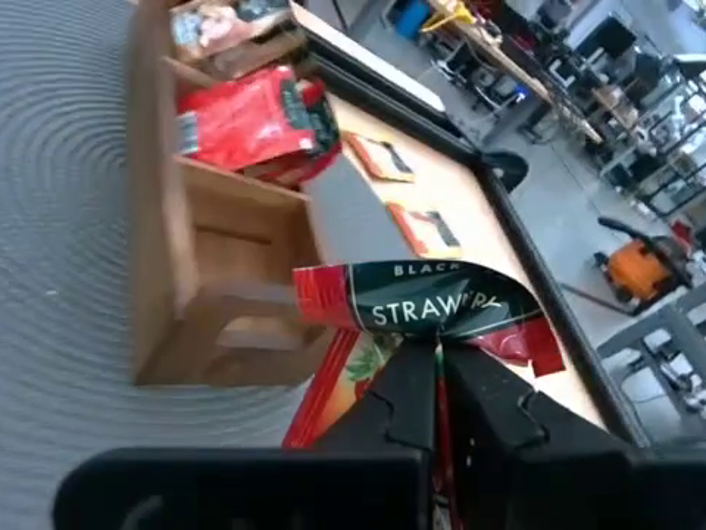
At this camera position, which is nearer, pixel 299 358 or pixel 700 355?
pixel 299 358

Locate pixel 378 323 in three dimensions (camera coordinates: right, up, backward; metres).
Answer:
(0.006, -0.012, -0.099)

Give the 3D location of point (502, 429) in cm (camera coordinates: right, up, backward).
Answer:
(2.0, -2.2, -6.2)

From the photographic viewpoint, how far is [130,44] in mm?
294

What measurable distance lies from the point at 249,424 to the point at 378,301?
13.1 cm

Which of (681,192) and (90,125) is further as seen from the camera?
(681,192)

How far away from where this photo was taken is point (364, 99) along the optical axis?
486 mm

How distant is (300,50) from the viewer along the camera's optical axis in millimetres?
255

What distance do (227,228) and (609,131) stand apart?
4582mm

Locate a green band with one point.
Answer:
(408, 301)

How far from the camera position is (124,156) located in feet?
0.84

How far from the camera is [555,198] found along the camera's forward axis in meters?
3.84

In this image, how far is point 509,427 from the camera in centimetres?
6.2

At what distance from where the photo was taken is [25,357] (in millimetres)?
171

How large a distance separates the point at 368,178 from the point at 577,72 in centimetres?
420.7

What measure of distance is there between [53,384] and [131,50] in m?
0.20

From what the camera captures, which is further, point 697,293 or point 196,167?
point 697,293

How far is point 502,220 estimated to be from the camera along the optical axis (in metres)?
0.54
